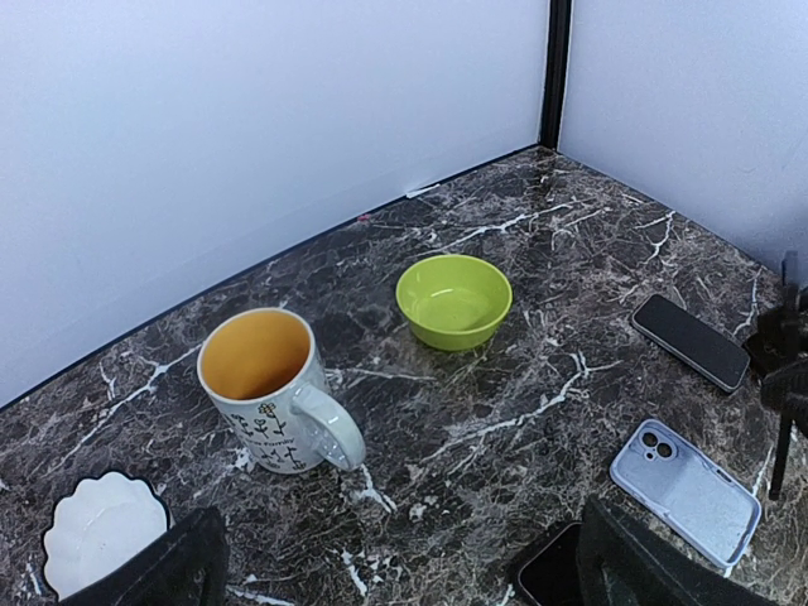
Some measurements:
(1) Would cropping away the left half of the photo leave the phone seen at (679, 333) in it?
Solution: yes
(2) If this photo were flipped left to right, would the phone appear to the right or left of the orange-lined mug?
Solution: left
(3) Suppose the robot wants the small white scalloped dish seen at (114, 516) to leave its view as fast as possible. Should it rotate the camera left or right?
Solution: right
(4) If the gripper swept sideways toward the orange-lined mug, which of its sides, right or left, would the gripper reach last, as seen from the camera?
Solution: left
